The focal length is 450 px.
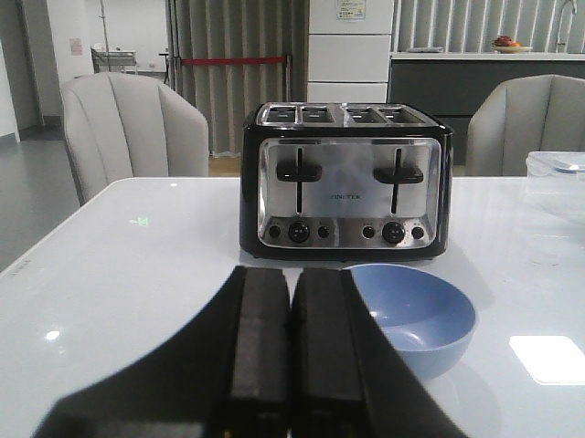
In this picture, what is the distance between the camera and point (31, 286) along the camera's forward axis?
0.519 meters

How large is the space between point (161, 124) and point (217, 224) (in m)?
1.018

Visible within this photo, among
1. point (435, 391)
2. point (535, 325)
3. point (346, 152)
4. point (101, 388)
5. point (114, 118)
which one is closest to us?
point (101, 388)

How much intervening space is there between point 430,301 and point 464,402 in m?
0.098

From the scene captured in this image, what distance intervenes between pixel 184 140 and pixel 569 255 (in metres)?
1.287

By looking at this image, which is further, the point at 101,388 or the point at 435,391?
the point at 435,391

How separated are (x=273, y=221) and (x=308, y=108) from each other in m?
0.215

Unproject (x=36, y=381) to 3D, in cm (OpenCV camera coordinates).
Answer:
(-21.3, 15.2, 37.3)

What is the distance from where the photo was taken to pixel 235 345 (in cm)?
8.1

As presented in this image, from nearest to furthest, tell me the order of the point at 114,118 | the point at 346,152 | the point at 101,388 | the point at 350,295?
the point at 101,388 < the point at 350,295 < the point at 346,152 < the point at 114,118

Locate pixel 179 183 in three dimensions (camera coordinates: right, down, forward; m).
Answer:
(-0.226, -0.030, 0.892)

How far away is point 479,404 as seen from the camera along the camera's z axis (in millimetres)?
353

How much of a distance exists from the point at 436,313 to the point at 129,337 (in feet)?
0.959

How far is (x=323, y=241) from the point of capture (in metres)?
0.548

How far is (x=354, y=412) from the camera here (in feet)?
0.223

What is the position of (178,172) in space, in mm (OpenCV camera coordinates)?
(-419, -98, 1640)

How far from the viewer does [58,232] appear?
0.665 m

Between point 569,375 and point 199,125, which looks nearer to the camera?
point 569,375

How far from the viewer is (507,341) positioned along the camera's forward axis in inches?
16.90

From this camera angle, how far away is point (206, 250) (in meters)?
0.611

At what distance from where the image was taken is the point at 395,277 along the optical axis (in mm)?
448

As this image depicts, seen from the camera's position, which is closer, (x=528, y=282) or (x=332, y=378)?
(x=332, y=378)

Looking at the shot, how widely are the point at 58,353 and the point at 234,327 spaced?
15.56 inches
